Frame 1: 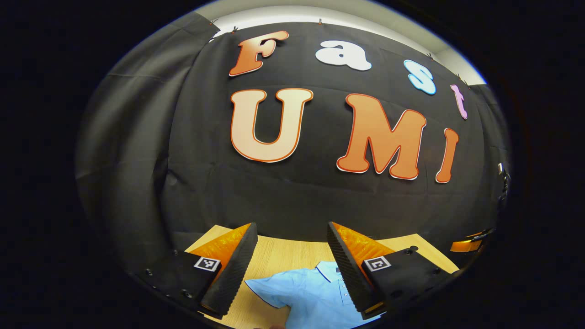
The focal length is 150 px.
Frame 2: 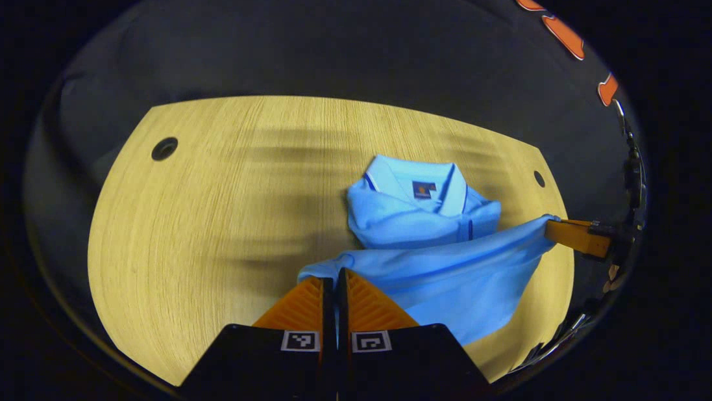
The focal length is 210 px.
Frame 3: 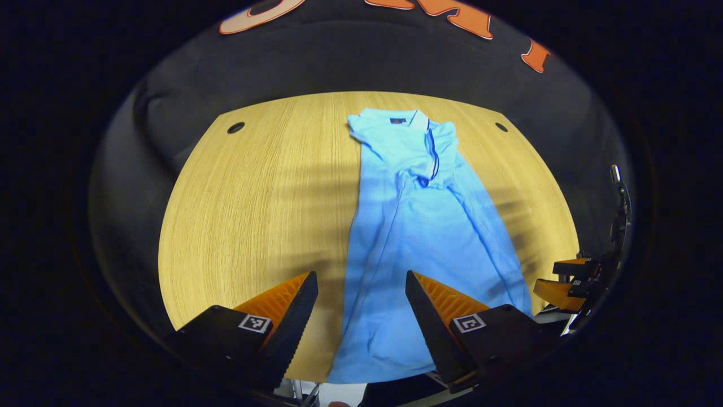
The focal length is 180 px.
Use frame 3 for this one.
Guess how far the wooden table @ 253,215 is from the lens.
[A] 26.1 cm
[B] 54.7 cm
[A] 26.1 cm
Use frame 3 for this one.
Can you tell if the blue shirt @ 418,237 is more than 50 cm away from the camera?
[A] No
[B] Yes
[A] No
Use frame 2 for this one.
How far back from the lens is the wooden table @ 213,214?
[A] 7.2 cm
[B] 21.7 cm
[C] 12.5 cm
[B] 21.7 cm
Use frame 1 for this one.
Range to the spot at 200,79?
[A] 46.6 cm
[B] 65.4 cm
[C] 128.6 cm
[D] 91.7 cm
[A] 46.6 cm
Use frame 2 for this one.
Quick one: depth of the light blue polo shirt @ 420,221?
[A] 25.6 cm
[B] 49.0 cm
[A] 25.6 cm
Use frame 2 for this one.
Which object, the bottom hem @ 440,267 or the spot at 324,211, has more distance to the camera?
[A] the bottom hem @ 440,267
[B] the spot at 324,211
[B] the spot at 324,211
